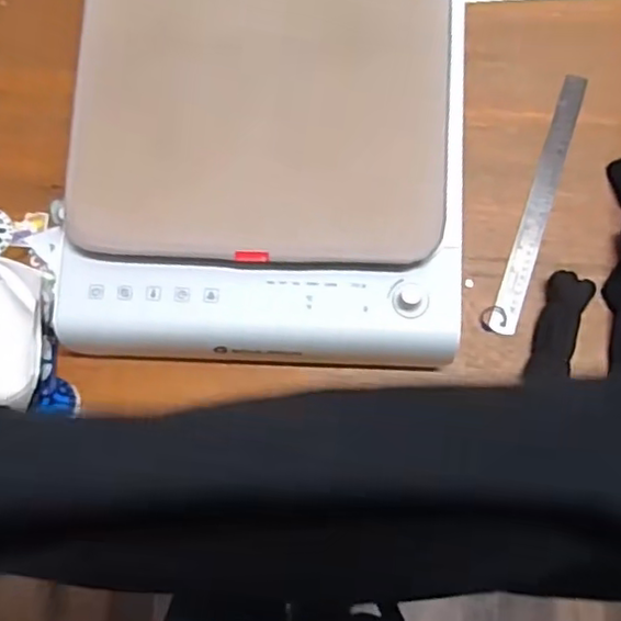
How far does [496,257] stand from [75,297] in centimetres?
46.9

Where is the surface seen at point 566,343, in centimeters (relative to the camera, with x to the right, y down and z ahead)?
(28.4, 4.1, 73.9)

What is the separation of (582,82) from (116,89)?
1.732ft

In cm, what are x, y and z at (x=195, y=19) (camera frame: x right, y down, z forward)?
(-12.0, -30.0, 74.8)

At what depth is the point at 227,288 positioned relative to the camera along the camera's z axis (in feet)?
2.32

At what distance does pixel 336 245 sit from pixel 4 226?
0.40 meters

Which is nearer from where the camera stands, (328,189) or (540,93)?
(328,189)

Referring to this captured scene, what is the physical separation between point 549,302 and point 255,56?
16.34 inches

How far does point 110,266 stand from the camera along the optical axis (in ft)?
2.34

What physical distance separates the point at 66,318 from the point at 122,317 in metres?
0.06

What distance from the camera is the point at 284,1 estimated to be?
0.75 m

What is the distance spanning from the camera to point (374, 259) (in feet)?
2.31

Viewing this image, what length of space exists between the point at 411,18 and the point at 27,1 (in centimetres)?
48.6

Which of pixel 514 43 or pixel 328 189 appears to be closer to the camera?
pixel 328 189

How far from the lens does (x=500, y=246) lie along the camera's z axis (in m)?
0.79

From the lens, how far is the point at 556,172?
80.5 centimetres

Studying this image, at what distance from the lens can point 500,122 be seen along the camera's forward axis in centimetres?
81.6

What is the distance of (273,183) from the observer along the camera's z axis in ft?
2.40

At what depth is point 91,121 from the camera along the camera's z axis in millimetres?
725

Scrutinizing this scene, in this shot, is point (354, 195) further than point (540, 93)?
No

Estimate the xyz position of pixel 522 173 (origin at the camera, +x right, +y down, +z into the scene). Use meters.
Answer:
(0.247, -0.153, 0.801)
